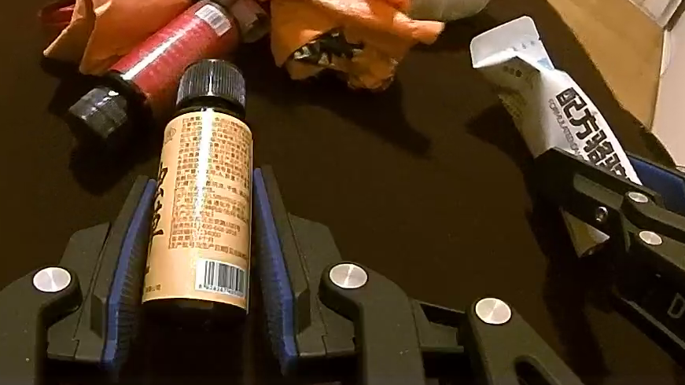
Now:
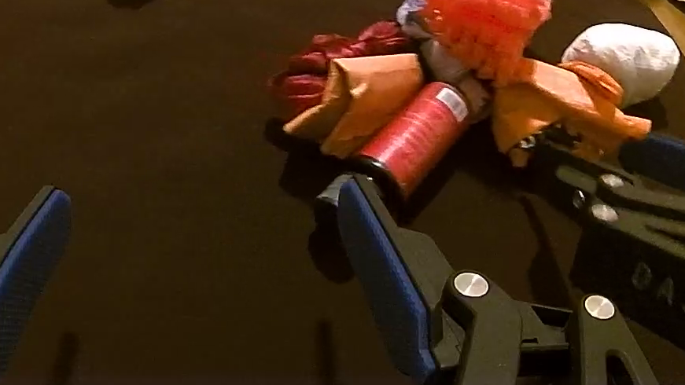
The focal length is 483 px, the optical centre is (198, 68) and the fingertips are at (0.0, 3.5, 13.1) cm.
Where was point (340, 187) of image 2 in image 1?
[84, 101]
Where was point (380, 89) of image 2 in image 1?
[130, 8]
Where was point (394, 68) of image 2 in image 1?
out of view
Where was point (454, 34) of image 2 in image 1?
out of view
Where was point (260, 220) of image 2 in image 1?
[26, 140]
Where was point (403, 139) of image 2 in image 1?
[155, 54]
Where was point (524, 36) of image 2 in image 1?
out of view
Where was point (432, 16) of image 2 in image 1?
out of view
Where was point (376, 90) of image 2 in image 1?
[125, 9]
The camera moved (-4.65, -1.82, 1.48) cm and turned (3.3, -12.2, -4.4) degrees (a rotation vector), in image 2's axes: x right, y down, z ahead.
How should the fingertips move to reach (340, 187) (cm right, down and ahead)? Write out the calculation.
Same point in image 1: (84, 101)
Lens distortion: small
With the camera's turn undone = (84, 101) rotated by (-3.3, 12.2, 4.4) degrees = (185, 123)
Disparity in x = 185 − 340 = -155 px
Pixels from centre = 185 − 198 = -13 px
Depth = (focal length × move right − pixels from centre × move ahead) ÷ disparity = (483 × (-4.65) − (-13) × 1.48) ÷ (-155) = (-2245.95 − (-19.24)) ÷ (-155) = -2226.71 ÷ (-155) = 14.4 cm
Right of the camera ≈ 4.4 cm
Down from the camera ≈ 3.7 cm
Offset = (right, down, depth) − fingertips = (4.4, 3.7, 14.4) − (0.0, 3.5, 13.1) = (4.4, 0.2, 1.3) cm
Between the fingers? maybe
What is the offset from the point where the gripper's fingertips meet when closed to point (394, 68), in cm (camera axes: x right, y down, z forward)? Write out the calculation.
Same point in image 1: out of view, so can't triangulate
Estimated depth ≈ 15.7 cm
Right of the camera ≈ 6.7 cm
Down from the camera ≈ 0.0 cm
Offset = (right, down, depth) − fingertips = (6.7, 0.0, 15.7) − (0.0, 3.5, 13.1) = (6.7, -3.5, 2.6) cm
Between the fingers? no
